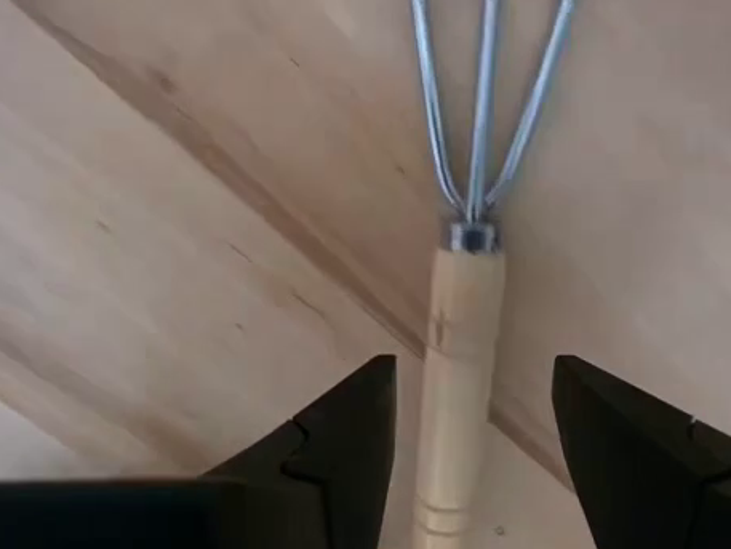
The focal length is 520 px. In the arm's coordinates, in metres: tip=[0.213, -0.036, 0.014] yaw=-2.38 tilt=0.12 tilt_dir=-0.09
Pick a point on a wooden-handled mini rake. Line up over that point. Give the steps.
Wooden-handled mini rake: pixel (459, 346)
Spot straight below the gripper: (479, 356)
Gap right in the image ≈ -0.004 m
Gap up in the image ≈ 0.003 m
Image right, in the arm's axes = (cos(yaw), sin(yaw)) = (cos(-2.38), sin(-2.38)) = (-0.724, -0.690)
Image up, in the arm's axes = (-sin(yaw), cos(yaw)) = (0.690, -0.724)
Move = gap right × image right + gap up × image up = -0.004 × (-0.724, -0.690) + 0.003 × (0.690, -0.724) = (0.005, 0.001) m
Goal = tip + move = (0.213, -0.036) + (0.005, 0.001) = (0.218, -0.035) m
Distance to move = √(0.005² + 0.001²) = 0.005 m
Lined up before moving (within 0.02 m)? 0.005 < 0.02, so yes
